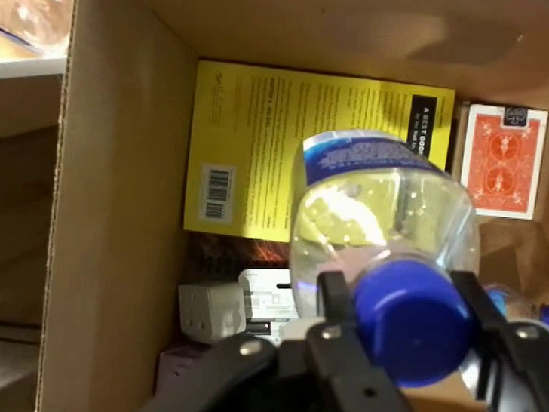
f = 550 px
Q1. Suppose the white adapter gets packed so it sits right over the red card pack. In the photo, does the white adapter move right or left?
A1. right

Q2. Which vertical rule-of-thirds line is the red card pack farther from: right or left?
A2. left

